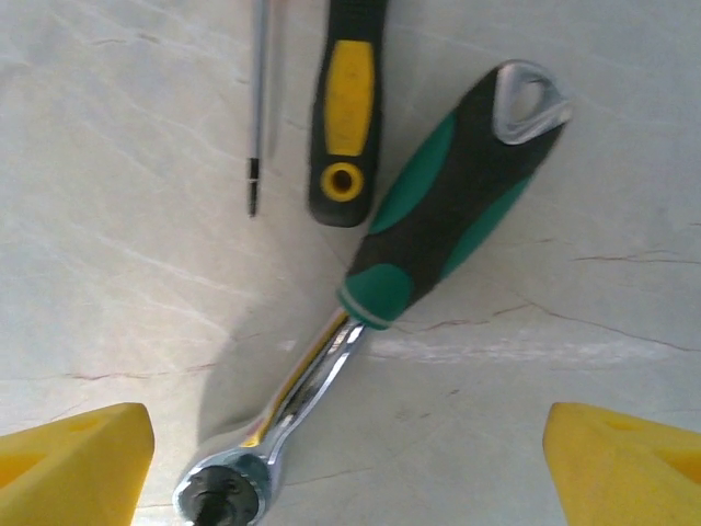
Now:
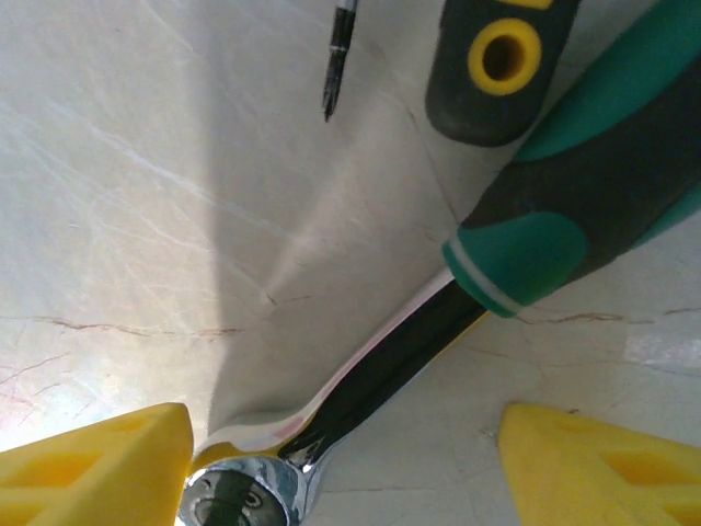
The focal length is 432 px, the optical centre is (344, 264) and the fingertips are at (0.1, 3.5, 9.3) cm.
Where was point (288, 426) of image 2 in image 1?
[254, 427]
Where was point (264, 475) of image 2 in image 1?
[239, 465]
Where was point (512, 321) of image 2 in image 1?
[395, 333]
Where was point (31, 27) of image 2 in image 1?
[56, 179]
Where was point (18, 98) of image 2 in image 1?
[47, 222]
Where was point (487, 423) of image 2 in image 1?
[399, 410]
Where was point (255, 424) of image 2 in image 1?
[231, 431]
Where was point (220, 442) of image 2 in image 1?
[207, 447]
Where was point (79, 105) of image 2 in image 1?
[91, 224]
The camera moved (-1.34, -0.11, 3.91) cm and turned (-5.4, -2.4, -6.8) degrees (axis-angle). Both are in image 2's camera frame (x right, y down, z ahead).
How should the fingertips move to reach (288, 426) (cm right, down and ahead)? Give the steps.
Same point in image 1: (254, 427)
Lens distortion: small
Corrected for the turn = (254, 427) rotated by (5.4, 2.4, 6.8) degrees = (259, 371)
Shift in y = 371 - 426 = -55 px
Pixels from centre = 371 - 264 = 107 px
Depth = (focal length × move down - pixels from centre × move ahead) / shift = (432 × (-0.11) - 107 × 3.91) / (-55) = (-47.52 - 418.37) / (-55) = -465.89 / (-55) = 8.5 cm
Right of the camera = (x - centre x) × depth / focal length = (288 - 344) × 8.5 / 432 = -1.1 cm
Down from the camera = (y - centre y) × depth / focal length = (426 - 264) × 8.5 / 432 = 3.2 cm
Offset = (right, down, depth) - fingertips = (-1.1, 3.2, 8.5) - (0.1, 3.5, 9.3) = (-1.2, -0.3, -0.8) cm
If I closed now, would that point be between the fingertips? yes
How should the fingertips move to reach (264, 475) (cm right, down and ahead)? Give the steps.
Same point in image 1: (239, 465)
Lens distortion: small
Corrected for the turn = (239, 465) rotated by (5.4, 2.4, 6.8) degrees = (242, 404)
Shift in y = 404 - 475 = -71 px
Pixels from centre = 404 - 264 = 140 px
Depth = (focal length × move down - pixels from centre × move ahead) / shift = (432 × (-0.11) - 140 × 3.91) / (-71) = (-47.52 - 547.4) / (-71) = -594.92 / (-71) = 8.4 cm
Right of the camera = (x - centre x) × depth / focal length = (264 - 344) × 8.4 / 432 = -1.6 cm
Down from the camera = (y - centre y) × depth / focal length = (475 - 264) × 8.4 / 432 = 4.1 cm
Offset = (right, down, depth) - fingertips = (-1.6, 4.1, 8.4) - (0.1, 3.5, 9.3) = (-1.7, 0.6, -0.9) cm
If I closed now, would that point be between the fingertips? yes
